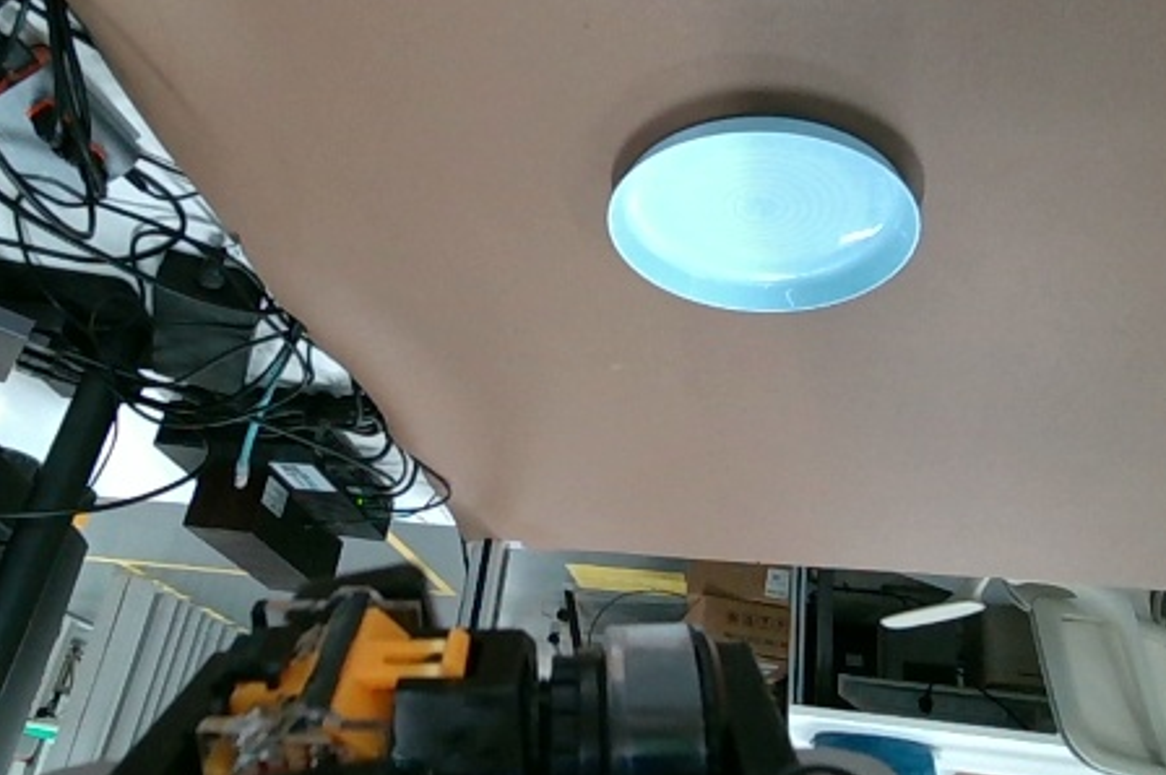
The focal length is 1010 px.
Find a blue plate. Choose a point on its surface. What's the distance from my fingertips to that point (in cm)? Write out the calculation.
Where the fingertips would meet: at (478, 679), depth ≈ 16.4 cm
Blue plate: at (763, 214), depth ≈ 61.3 cm
Forward = object depth - fingertip depth = 61.3 - 16.4 = 44.9 cm
Right of the fingertips ≈ 14.4 cm
Down from the fingertips ≈ -12.0 cm
Total distance = sqrt(forward^2 + right^2 + down^2) = sqrt(44.9^2 + 14.4^2 + (-12.0)^2) = 48.7 cm
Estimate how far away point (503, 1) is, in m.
0.51
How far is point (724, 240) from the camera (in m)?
0.64
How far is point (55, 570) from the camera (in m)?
0.87
